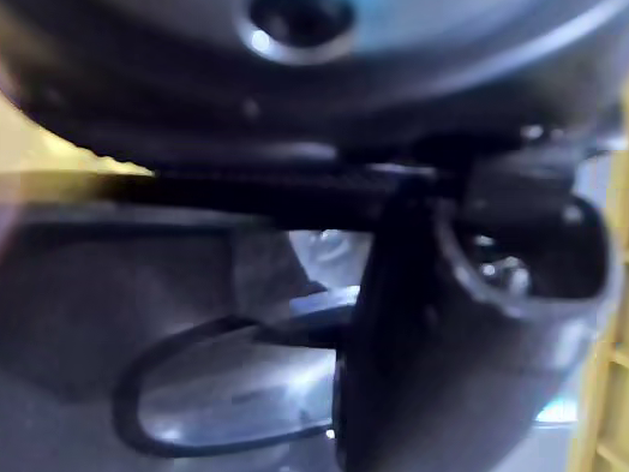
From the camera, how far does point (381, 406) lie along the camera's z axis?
0.232 ft

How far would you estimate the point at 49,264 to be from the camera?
0.072 m

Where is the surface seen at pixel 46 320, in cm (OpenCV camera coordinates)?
(-5.9, 1.8, 7.6)

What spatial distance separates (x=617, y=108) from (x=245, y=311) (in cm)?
7.6

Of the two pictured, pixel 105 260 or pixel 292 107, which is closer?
pixel 292 107

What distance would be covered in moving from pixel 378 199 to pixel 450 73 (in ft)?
0.084

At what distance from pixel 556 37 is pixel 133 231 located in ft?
0.243

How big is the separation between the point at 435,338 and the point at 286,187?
3.7 centimetres

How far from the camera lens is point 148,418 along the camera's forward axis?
91 mm

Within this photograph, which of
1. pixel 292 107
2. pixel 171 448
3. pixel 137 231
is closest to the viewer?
pixel 292 107

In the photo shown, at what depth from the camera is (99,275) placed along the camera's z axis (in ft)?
0.245

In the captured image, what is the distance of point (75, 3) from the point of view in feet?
0.143

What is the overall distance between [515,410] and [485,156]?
0.042 meters

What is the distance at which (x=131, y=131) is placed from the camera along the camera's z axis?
0.054 metres

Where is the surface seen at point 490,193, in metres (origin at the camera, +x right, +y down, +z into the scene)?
(0.026, -0.006, 0.056)

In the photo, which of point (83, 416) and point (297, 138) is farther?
point (83, 416)

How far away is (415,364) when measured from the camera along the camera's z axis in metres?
0.061

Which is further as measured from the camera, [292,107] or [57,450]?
[57,450]

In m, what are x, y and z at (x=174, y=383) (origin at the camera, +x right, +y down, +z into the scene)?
(-0.036, 0.038, 0.088)

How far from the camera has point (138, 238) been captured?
73 mm

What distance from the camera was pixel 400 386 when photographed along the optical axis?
0.065m

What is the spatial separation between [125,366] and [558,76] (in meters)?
0.099

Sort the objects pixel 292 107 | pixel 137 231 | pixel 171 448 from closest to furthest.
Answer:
pixel 292 107, pixel 137 231, pixel 171 448
